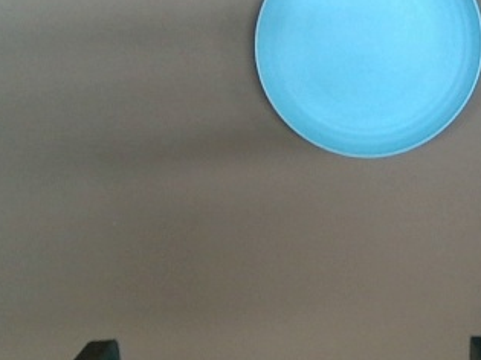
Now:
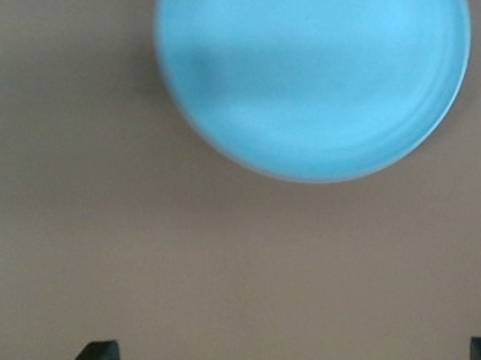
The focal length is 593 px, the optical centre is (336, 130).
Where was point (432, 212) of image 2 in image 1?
[460, 186]
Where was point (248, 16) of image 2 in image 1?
[318, 31]
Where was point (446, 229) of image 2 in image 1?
[471, 200]
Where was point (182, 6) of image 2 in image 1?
[270, 25]
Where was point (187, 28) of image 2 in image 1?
[273, 41]
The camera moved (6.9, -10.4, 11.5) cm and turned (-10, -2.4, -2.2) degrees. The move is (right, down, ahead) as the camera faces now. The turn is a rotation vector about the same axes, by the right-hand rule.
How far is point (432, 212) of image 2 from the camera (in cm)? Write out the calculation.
Same point in image 1: (460, 186)
Lens distortion: small
Without the rotation = (460, 186) rotated by (10, 2.4, 2.2) degrees = (486, 88)
Disparity in y = 88 - 212 = -124 px
Pixels from centre = 88 - 130 = -42 px
Depth = (focal length * move down - pixels from centre * move ahead) / disparity = (593 * (-10.4) - (-42) * 11.5) / (-124) = (-6167.2 - (-483)) / (-124) = -5684.2 / (-124) = 45.8 cm
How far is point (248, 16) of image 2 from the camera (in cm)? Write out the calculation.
Same point in image 1: (318, 31)
Lens distortion: small
Without the rotation = (318, 31) rotated by (10, 2.4, 2.2) degrees = (349, -80)
Disparity in x = 349 - 248 = 101 px
Pixels from centre = 349 - 336 = 13 px
Depth = (focal length * move right - pixels from centre * move ahead) / disparity = (593 * 6.9 - 13 * 11.5) / 101 = (4091.7 - 149.5) / 101 = 3942.2 / 101 = 39.0 cm
